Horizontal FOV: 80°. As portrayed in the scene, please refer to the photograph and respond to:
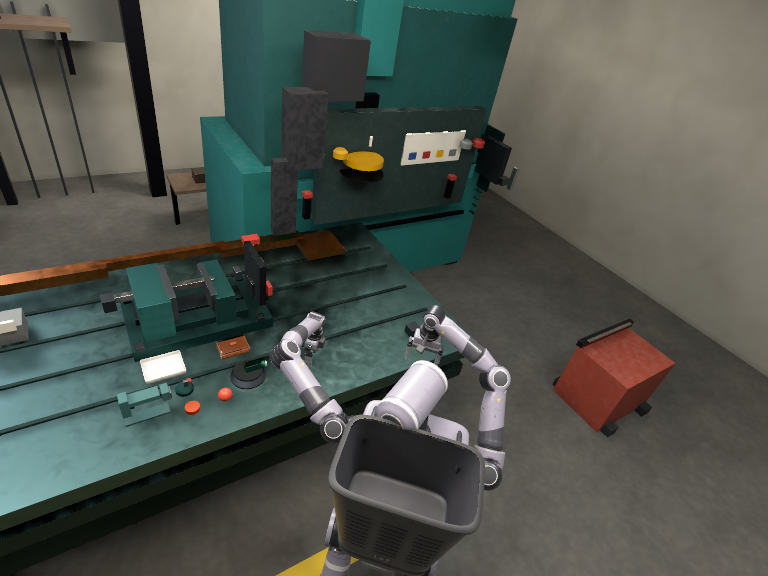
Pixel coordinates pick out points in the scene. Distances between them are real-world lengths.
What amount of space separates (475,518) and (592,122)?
4650 millimetres

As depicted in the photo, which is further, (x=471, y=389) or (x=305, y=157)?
(x=471, y=389)

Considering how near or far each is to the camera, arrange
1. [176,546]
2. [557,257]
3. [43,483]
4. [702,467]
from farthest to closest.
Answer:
[557,257] > [702,467] > [176,546] > [43,483]

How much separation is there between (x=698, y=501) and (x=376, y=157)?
2.904 metres

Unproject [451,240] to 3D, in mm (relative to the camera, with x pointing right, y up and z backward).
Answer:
(621, 437, -4225)

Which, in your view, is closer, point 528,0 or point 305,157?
point 305,157

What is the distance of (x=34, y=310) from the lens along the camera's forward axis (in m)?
2.135

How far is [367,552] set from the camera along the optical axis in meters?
1.319

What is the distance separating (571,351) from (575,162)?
2.296m

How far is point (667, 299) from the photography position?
4.425m

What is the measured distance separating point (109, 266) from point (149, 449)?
3.610ft

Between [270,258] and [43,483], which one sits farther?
[270,258]

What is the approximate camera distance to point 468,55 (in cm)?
322.3

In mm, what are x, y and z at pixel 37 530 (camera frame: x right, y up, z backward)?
(-1188, -831, -1576)

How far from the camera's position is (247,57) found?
108.63 inches

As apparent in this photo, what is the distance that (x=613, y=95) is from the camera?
445.2 centimetres

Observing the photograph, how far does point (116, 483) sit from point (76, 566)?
0.809m

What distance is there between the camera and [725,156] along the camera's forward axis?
3779 mm

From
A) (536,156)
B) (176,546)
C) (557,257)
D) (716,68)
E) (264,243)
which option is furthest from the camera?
(536,156)

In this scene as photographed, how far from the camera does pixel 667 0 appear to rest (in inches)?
153.38

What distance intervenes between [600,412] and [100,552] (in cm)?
291.3

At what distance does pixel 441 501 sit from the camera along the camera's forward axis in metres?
1.378

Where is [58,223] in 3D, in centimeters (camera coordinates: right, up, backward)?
(-285.9, 56.6, -403.6)
